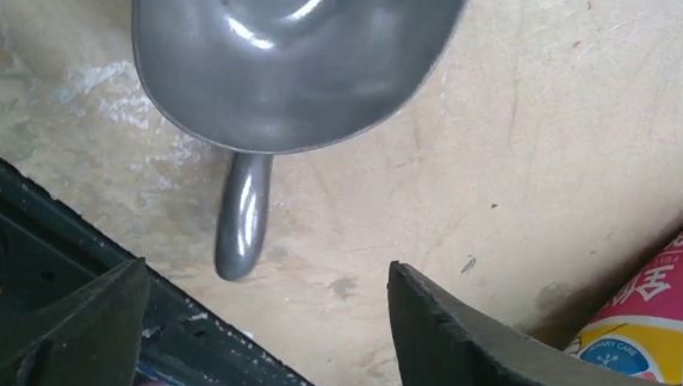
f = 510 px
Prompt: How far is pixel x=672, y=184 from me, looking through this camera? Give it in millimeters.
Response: ~305 millimeters

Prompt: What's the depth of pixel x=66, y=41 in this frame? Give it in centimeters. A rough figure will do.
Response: ~16 centimeters

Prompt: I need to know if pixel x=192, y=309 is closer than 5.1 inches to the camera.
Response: no

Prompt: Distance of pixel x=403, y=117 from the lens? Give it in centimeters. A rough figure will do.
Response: ~22 centimeters

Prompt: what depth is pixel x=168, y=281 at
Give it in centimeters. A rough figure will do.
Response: ~26 centimeters

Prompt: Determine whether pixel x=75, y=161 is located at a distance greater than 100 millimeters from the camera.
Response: yes

